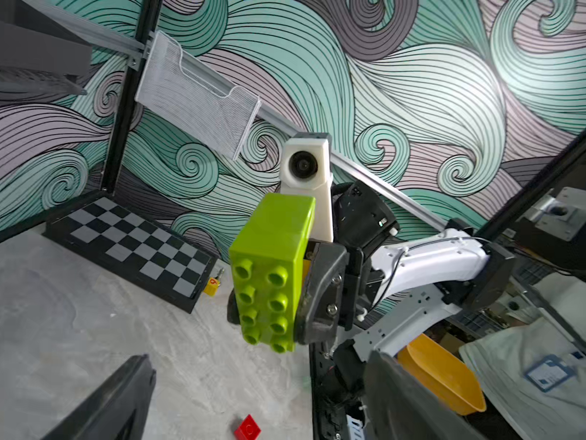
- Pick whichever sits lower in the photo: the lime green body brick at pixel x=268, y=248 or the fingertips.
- the fingertips
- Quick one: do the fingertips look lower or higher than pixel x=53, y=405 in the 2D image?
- higher
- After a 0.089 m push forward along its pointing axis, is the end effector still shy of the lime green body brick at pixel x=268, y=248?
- no
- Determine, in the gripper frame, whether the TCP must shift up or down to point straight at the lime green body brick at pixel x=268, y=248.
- up
